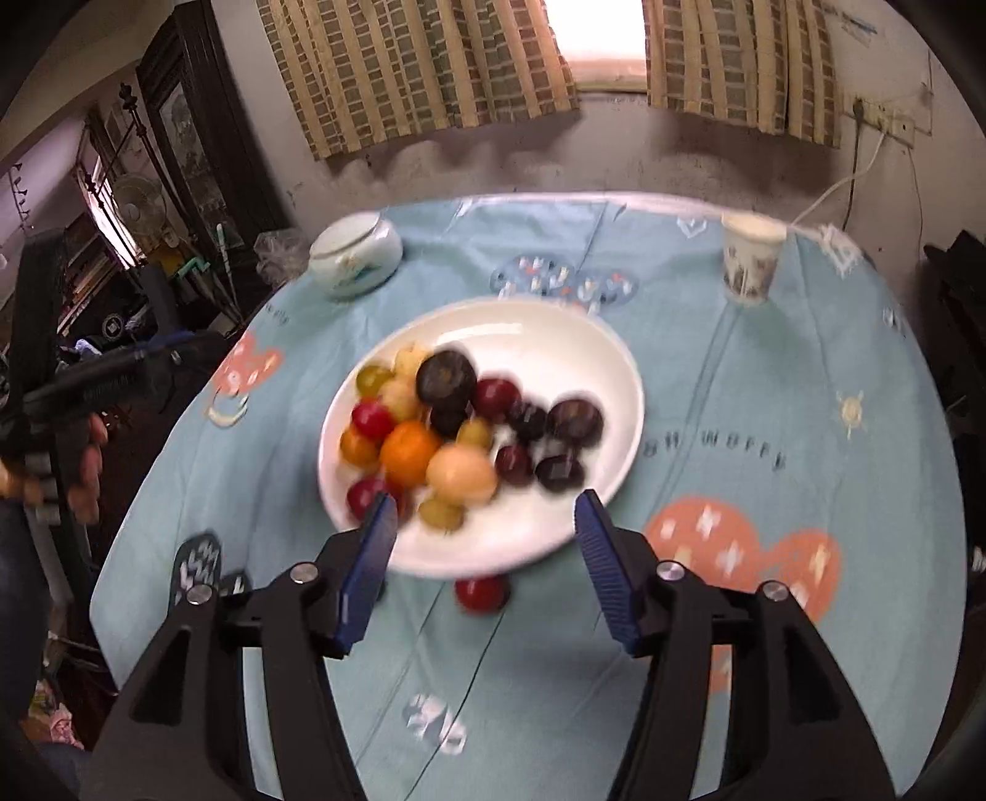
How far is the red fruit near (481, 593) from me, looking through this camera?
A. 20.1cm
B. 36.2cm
A
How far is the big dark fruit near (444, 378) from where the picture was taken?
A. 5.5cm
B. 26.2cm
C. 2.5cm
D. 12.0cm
B
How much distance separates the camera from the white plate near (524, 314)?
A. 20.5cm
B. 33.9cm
B
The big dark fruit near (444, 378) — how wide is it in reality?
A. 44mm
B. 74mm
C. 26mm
A
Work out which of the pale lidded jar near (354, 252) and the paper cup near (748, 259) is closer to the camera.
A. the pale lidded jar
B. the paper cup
B
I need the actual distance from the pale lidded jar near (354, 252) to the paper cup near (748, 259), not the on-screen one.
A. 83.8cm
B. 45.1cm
B
